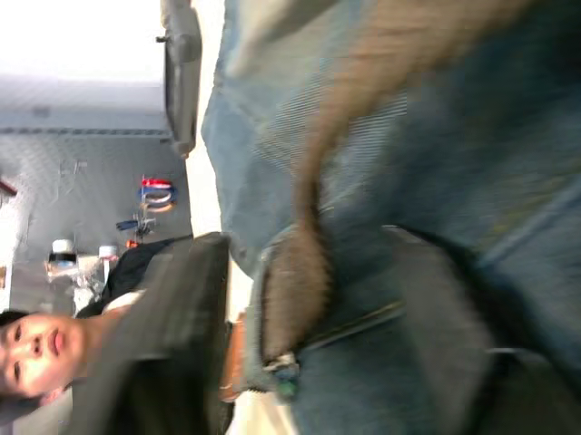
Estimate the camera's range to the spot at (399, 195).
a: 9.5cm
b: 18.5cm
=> a
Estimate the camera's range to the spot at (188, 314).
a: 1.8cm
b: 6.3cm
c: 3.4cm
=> b
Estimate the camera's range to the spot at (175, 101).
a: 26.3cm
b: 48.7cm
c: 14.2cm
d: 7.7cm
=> b
